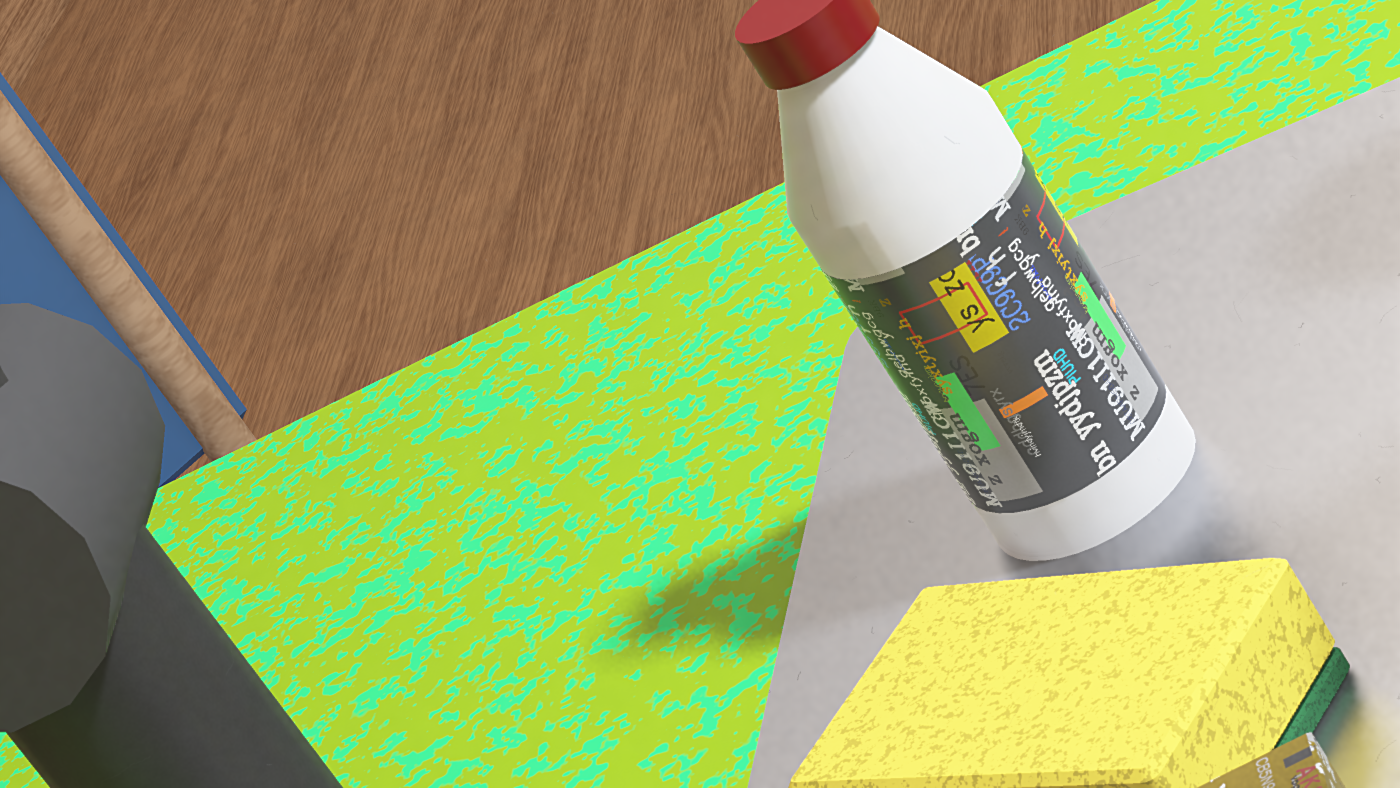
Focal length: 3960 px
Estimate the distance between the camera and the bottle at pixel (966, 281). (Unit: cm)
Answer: 88.7 cm
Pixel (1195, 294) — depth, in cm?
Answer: 99.2 cm
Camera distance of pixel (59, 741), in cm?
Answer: 81.4 cm
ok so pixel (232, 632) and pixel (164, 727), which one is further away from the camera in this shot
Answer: pixel (232, 632)
